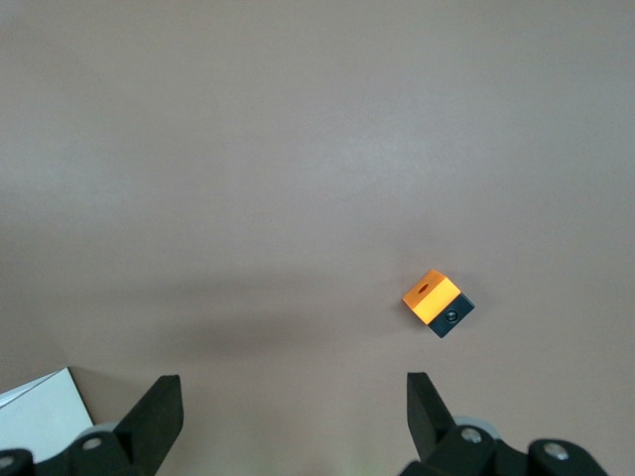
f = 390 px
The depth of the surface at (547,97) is 61.5 cm.
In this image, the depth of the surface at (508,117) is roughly 61.8 cm.
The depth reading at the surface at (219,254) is 64.1 cm.
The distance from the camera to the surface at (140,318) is 65.1 cm.
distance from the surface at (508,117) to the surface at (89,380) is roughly 83.5 cm
